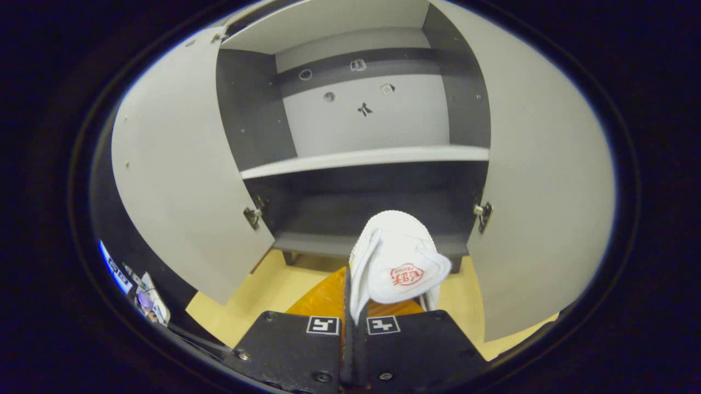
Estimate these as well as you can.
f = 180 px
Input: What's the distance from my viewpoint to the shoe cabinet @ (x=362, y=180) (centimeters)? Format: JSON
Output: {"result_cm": 55.5}
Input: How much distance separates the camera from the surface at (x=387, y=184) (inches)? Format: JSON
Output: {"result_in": 21.2}
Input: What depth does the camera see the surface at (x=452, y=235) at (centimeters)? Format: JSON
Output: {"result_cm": 31.9}
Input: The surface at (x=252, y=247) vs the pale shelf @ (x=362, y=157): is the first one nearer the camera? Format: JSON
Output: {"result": false}
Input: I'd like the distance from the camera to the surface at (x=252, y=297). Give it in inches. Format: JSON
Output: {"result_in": 14.2}
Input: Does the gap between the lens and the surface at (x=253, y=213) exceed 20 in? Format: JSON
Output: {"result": false}
